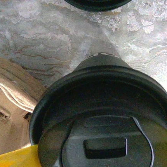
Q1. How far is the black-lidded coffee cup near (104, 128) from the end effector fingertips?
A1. About 3 cm.

